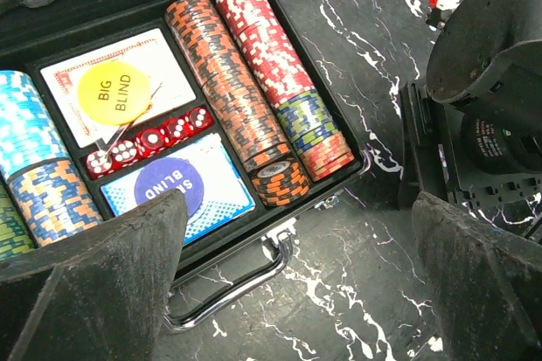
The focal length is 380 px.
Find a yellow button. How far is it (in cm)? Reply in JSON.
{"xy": [114, 90], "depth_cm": 27.0}
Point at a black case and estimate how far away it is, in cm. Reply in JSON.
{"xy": [29, 38], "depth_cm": 26.0}
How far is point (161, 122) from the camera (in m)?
0.289
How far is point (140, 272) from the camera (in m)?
0.106
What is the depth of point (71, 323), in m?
0.075
